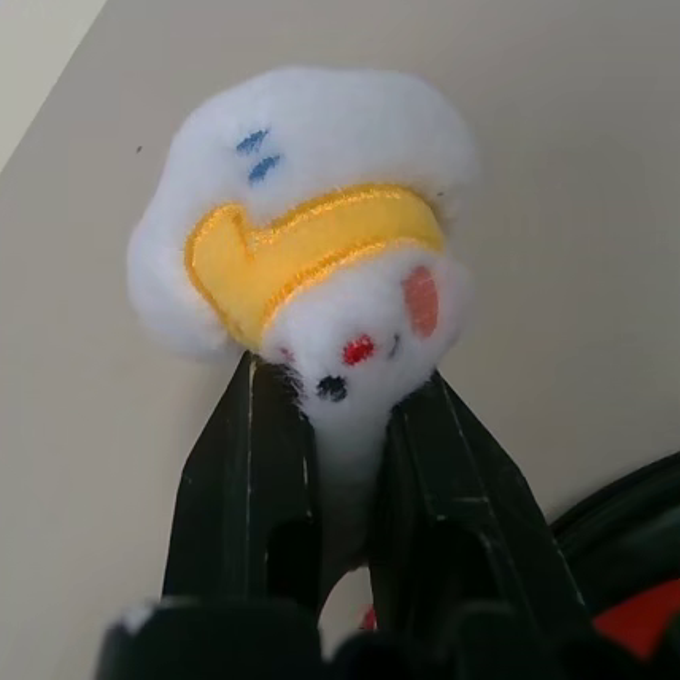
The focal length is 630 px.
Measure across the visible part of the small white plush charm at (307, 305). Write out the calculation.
True size ~ 4.3 cm
Endpoints: (136, 231), (438, 362)
Size in the image = sqrt((438 - 136)**2 + (362 - 231)**2) = 329 px
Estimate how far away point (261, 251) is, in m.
0.072
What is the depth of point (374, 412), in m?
0.068
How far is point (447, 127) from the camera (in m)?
0.080
